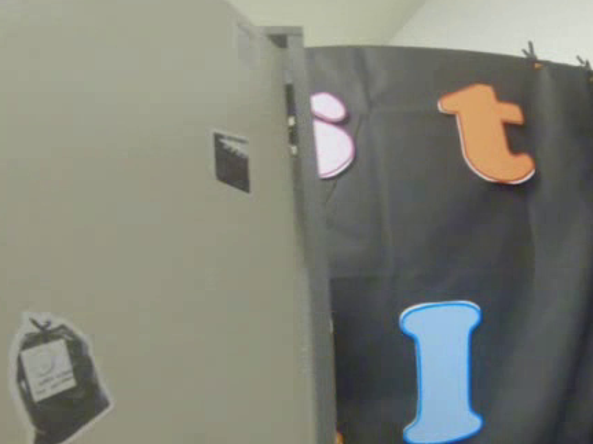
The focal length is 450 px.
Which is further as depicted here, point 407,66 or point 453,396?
point 407,66

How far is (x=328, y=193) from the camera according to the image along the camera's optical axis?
2.663ft

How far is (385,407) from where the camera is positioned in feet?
2.31

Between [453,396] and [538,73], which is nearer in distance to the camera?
[453,396]

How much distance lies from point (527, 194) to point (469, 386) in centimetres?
43.2

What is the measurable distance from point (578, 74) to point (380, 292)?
78.0 centimetres

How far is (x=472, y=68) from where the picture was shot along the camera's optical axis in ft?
2.93

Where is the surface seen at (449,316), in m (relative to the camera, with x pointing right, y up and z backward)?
(0.268, -0.178, -0.739)

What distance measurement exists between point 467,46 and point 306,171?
1.35 meters

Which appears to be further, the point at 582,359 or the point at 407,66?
the point at 407,66

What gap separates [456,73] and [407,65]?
0.10 m

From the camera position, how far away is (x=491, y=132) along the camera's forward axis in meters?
0.83

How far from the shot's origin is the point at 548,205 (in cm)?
78.2

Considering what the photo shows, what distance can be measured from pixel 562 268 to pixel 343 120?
1.698 feet

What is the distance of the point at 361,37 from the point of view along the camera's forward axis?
2.08 meters

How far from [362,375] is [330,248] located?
260 millimetres

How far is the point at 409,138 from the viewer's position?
2.757ft

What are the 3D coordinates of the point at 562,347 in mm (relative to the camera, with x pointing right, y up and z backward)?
(489, -227, -692)

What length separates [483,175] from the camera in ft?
2.65

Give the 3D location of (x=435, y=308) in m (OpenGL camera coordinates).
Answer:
(0.242, -0.163, -0.744)

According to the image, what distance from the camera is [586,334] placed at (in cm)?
69.9
